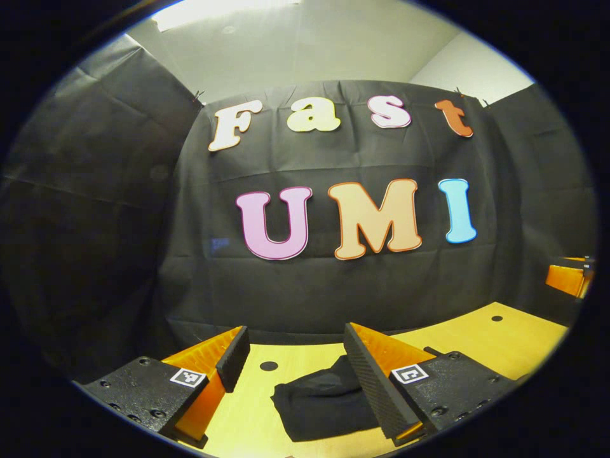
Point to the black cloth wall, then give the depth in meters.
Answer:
(332, 292), 0.678 meters

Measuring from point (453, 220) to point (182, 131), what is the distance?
51.21 inches

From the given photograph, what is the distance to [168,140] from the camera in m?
0.670

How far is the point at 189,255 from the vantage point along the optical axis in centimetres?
74.3

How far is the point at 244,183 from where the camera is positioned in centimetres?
77.5

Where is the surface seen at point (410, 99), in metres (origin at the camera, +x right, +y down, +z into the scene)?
(0.515, -0.702, 0.671)

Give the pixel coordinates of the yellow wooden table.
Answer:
(498, 336)

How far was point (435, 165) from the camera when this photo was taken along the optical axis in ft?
2.120

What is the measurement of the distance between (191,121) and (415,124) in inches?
43.77

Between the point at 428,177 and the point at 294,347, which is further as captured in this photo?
the point at 428,177

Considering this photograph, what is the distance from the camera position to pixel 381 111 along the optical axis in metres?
0.700

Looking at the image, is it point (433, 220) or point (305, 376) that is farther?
point (433, 220)

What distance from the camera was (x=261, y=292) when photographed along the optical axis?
702 millimetres

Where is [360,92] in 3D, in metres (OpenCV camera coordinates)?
(0.278, -0.744, 0.730)

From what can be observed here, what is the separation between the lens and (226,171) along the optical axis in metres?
0.801

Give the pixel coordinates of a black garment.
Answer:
(321, 401)

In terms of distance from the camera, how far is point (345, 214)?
2.228 ft

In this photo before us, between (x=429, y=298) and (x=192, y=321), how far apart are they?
993 mm

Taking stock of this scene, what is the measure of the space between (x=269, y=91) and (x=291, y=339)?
1.342 metres

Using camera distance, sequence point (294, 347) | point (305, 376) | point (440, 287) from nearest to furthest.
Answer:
point (305, 376) < point (294, 347) < point (440, 287)
